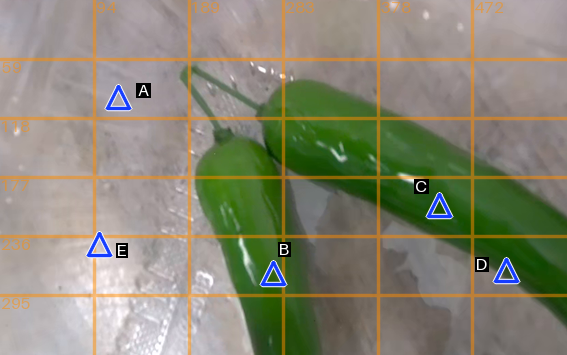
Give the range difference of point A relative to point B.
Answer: about 1.7 inches
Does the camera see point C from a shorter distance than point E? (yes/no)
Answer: yes
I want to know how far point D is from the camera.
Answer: about 3.5 inches
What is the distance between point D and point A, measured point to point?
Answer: about 4.4 inches
